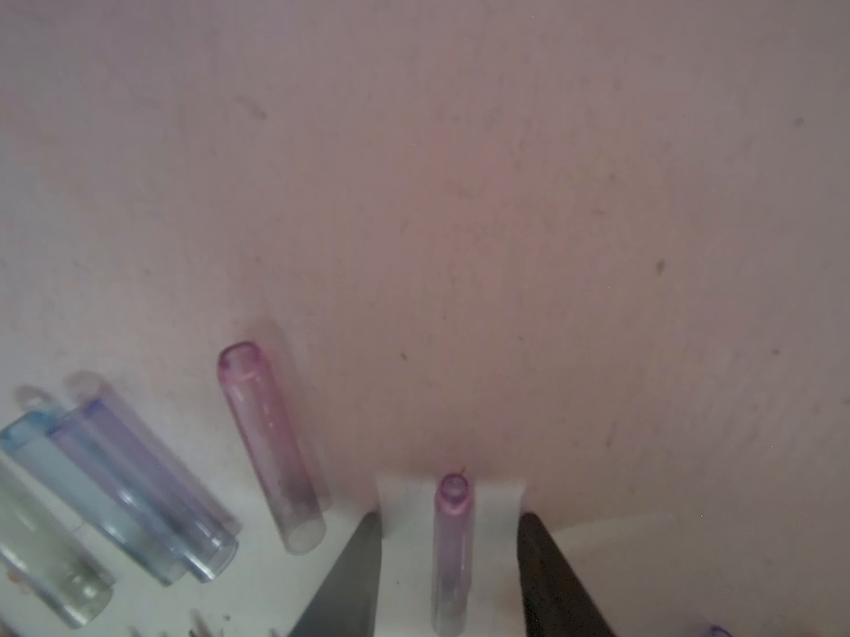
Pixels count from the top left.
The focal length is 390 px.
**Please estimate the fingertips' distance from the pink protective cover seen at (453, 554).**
0.5 centimeters

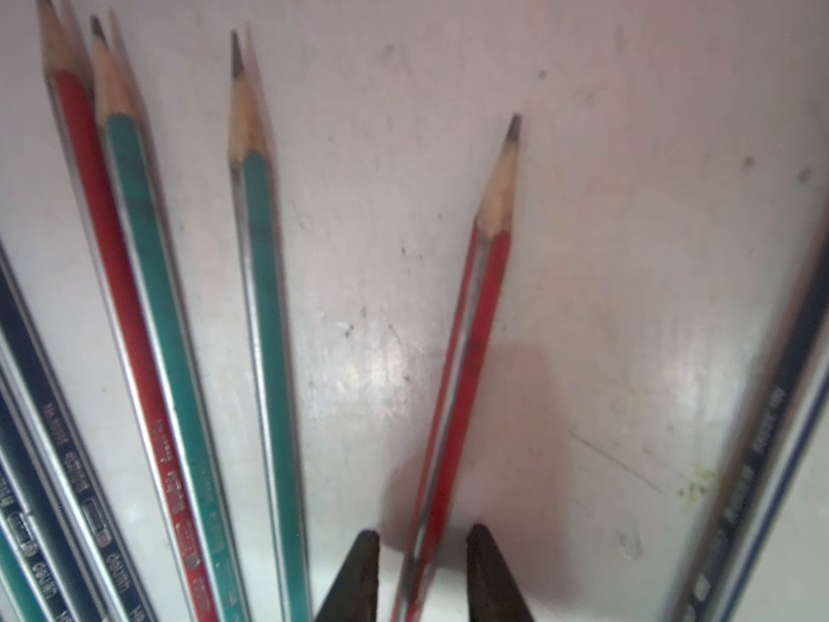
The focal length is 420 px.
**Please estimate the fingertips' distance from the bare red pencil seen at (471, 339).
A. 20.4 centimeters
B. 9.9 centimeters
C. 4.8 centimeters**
C

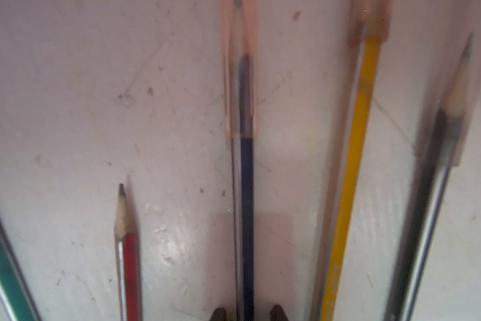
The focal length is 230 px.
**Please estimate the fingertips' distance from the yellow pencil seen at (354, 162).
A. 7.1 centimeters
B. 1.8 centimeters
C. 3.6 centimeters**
A

